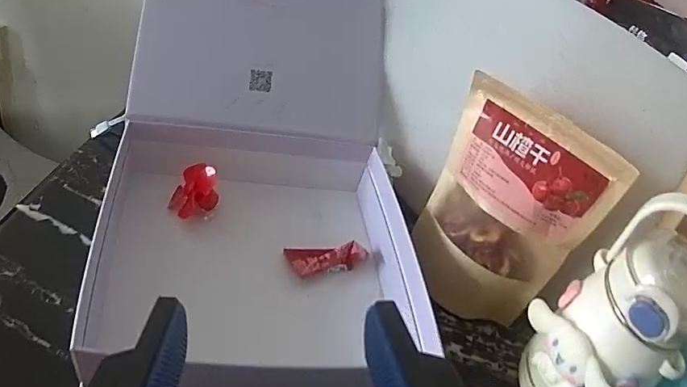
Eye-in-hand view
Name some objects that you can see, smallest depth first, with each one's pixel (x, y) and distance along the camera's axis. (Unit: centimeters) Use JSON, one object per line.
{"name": "brown snack pouch", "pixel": [520, 186], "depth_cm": 32.2}
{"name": "red wrapped candy", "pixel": [305, 263], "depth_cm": 38.5}
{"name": "red wrapped candy", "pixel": [197, 194], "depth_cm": 40.3}

